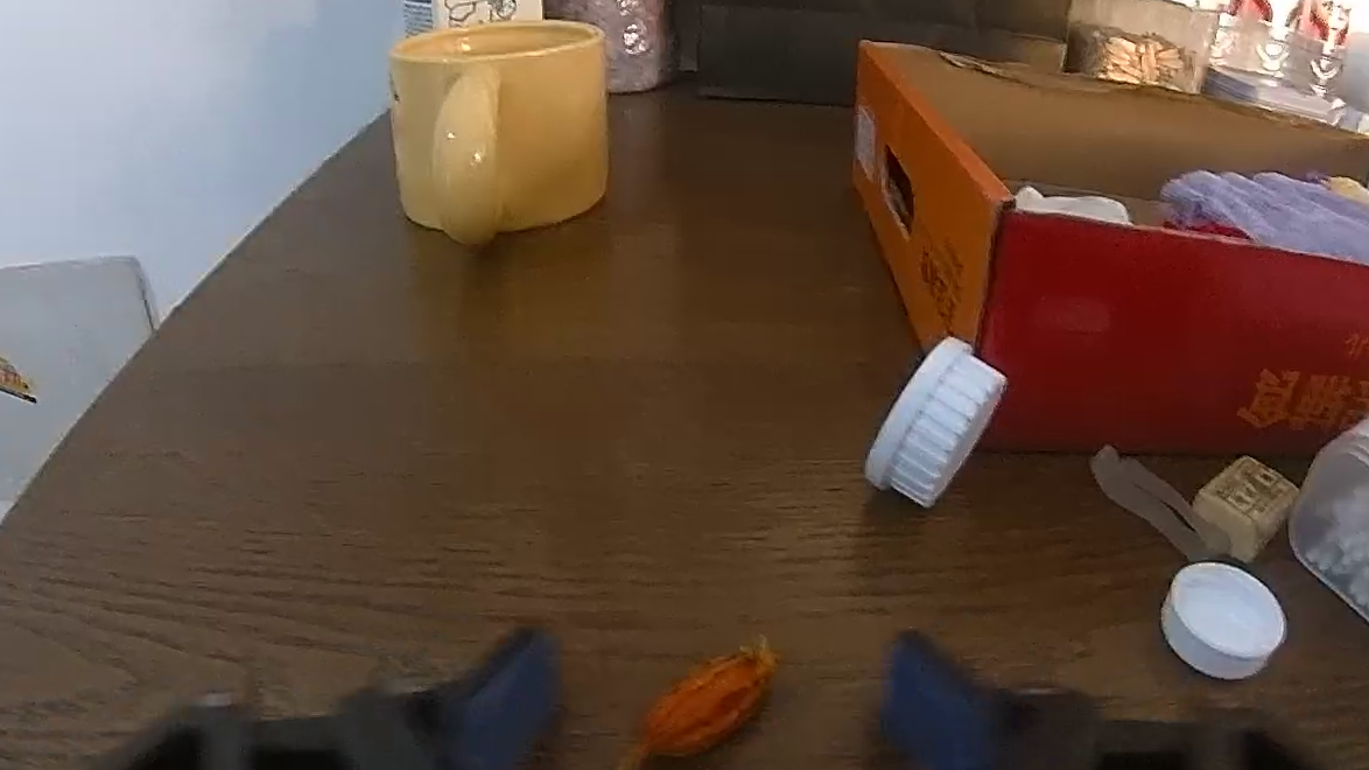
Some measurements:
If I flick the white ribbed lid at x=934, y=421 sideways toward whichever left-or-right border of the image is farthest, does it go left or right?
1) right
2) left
2
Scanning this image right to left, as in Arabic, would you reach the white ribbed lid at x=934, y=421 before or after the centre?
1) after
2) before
2
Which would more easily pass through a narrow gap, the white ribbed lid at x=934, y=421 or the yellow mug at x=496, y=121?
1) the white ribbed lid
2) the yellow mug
1
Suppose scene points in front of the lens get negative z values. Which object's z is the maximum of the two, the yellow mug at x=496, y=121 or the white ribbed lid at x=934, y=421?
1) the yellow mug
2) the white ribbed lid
2
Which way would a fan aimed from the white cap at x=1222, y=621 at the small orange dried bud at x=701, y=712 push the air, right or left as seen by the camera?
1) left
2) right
1
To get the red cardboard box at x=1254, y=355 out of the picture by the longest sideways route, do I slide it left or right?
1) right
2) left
2
